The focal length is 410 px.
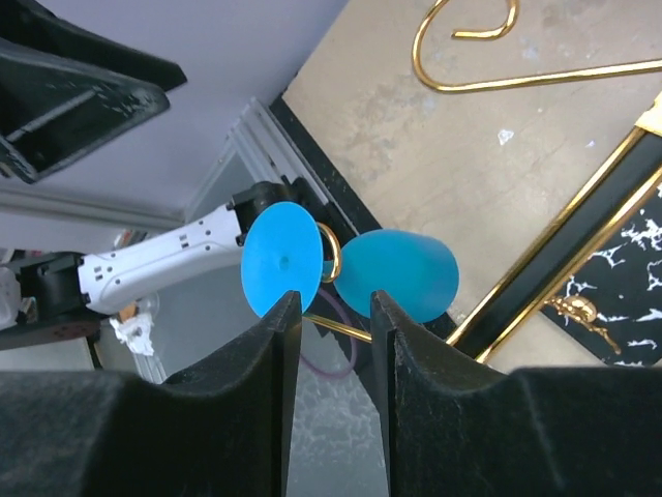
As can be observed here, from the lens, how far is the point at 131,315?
2.857 ft

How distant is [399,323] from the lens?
0.354 ft

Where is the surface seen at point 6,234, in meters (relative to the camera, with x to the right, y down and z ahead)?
(-0.532, -0.031, 0.644)

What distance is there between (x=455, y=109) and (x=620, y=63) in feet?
0.541

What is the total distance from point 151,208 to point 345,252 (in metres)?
0.594

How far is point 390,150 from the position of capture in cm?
53.9

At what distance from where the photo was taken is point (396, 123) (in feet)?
1.755

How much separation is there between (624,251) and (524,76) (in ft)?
0.705

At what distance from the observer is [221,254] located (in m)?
0.469

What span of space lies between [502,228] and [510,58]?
0.192m

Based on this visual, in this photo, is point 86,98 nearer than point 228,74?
Yes

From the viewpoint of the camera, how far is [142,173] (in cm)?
70.6

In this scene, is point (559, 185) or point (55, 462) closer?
point (55, 462)

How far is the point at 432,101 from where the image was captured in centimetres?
50.6

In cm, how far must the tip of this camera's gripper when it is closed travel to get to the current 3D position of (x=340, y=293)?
17.1

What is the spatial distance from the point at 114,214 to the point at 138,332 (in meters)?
0.291

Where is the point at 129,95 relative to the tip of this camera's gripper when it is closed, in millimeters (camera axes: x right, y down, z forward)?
(-109, -99, 62)

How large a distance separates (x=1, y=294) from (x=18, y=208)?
267mm

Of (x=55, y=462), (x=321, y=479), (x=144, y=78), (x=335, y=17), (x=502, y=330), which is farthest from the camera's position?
(x=335, y=17)

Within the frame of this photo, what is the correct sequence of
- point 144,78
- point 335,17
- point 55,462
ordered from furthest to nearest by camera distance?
point 335,17, point 144,78, point 55,462

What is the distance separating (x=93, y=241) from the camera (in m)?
0.954

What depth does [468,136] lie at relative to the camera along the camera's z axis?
0.475 metres

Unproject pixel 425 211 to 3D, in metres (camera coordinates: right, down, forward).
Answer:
(0.108, -0.052, 0.501)

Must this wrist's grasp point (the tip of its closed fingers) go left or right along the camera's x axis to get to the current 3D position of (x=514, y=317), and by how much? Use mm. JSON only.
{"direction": "right", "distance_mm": 74}

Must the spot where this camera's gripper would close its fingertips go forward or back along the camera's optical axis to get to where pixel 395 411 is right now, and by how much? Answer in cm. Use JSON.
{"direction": "back", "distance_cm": 6.2}

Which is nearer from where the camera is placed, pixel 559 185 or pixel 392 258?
pixel 392 258

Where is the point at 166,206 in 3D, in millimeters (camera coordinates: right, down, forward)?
(-337, -93, 792)
